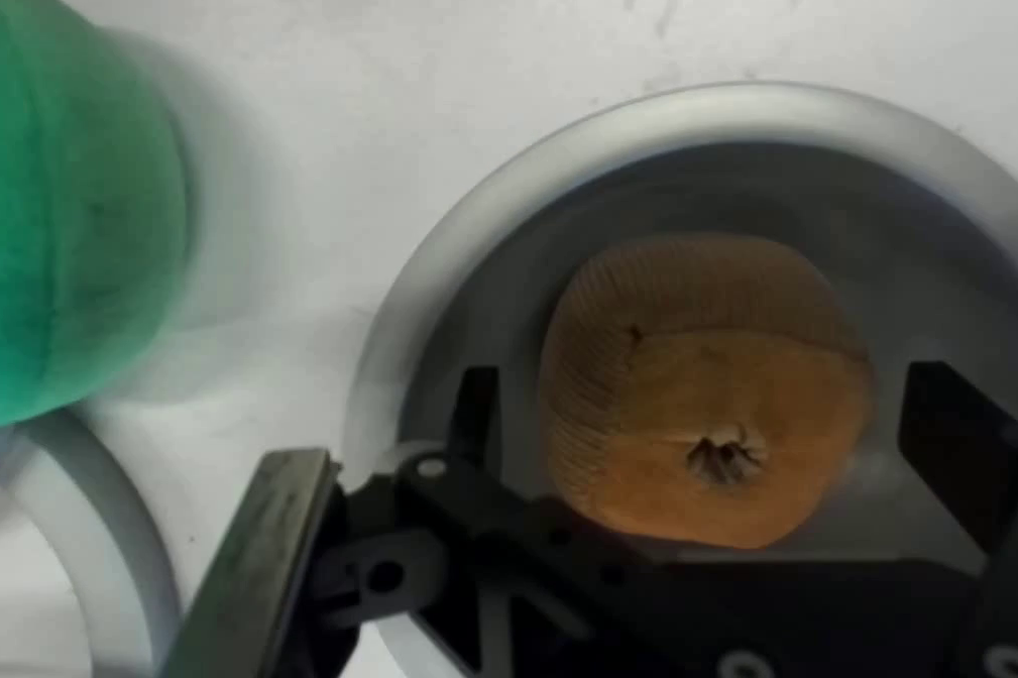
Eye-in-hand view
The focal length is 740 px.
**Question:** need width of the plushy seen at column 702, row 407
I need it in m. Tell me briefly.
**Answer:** Probably around 0.064 m.

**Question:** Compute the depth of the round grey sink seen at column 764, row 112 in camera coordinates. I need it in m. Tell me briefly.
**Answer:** The round grey sink seen at column 764, row 112 sits about 0.138 m away.

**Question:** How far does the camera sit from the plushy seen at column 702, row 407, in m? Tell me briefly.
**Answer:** It's about 0.138 m away.

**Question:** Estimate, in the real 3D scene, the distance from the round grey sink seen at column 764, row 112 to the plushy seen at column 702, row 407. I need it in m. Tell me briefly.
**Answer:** 0.056 m or so.

